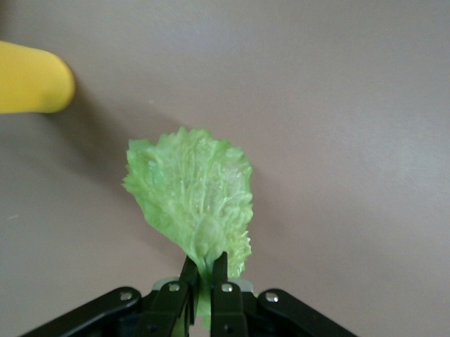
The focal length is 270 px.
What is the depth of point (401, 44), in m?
0.19
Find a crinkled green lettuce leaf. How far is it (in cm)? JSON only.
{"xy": [188, 180], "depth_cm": 15.4}
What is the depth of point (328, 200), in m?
0.22
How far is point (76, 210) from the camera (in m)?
0.24
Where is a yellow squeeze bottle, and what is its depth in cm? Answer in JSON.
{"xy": [36, 81], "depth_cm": 17.3}
